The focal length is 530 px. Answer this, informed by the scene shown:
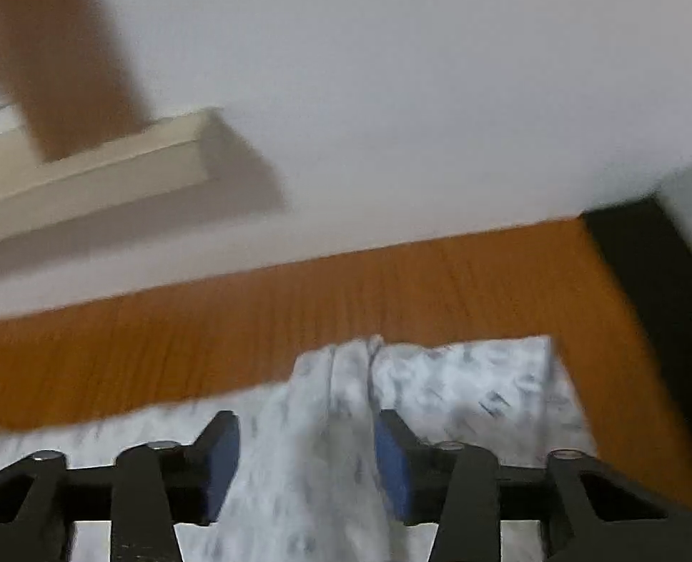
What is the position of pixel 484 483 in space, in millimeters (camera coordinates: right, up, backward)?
(24, -34, -83)

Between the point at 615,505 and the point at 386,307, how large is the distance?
0.207 meters

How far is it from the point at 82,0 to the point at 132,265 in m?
0.172

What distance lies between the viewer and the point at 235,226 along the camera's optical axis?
32.5 cm

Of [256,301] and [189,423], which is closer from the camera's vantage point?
[189,423]

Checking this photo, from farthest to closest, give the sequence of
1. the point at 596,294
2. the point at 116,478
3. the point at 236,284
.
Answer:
the point at 236,284
the point at 596,294
the point at 116,478

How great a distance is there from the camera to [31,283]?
31.3 cm

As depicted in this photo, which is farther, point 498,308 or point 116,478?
point 498,308

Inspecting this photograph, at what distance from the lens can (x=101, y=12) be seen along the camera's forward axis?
215 mm

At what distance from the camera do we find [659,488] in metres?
0.183

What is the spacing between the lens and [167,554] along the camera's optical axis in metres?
0.058

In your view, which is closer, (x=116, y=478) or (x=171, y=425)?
(x=116, y=478)

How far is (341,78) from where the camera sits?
264 mm

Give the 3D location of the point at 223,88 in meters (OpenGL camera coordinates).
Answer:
(-0.063, 0.103, -0.262)

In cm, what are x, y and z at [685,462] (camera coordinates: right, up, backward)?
(15.1, -7.7, -18.7)

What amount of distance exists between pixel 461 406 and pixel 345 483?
0.189 ft

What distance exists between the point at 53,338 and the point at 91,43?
18.2 centimetres

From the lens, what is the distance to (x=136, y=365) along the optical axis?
26.9cm

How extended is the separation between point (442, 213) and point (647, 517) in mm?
268

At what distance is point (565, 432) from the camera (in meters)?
0.204

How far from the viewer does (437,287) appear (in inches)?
11.18

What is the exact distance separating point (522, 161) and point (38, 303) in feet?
1.072

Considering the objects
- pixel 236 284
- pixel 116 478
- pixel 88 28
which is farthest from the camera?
pixel 236 284
